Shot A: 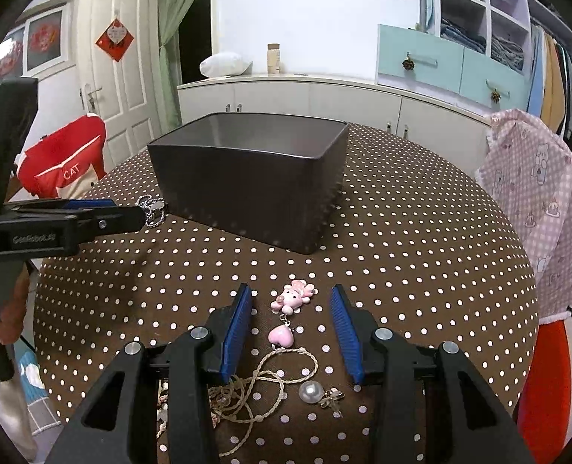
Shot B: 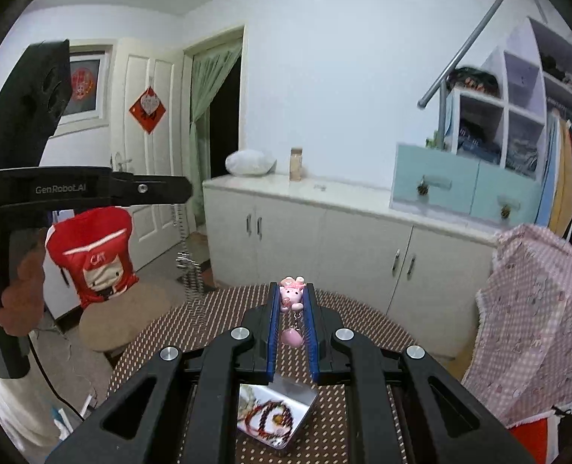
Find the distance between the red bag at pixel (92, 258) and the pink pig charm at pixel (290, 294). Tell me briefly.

About 103.7 centimetres.

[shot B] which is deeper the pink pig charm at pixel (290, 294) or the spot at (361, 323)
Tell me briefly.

the spot at (361, 323)

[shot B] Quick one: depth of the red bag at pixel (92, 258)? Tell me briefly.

Around 73.0 centimetres.

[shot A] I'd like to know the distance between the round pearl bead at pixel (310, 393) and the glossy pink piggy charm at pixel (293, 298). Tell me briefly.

It comes to 5.2 centimetres.

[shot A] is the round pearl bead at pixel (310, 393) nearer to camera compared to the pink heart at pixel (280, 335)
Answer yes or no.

yes

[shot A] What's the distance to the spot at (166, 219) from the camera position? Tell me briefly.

About 18.4 centimetres from the camera.

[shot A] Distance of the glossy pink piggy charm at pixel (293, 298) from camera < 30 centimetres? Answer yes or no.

yes

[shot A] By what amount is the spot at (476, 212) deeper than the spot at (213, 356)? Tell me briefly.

The gap is 12.0 centimetres.

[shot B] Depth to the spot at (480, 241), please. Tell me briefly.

Estimated at 67.4 centimetres.

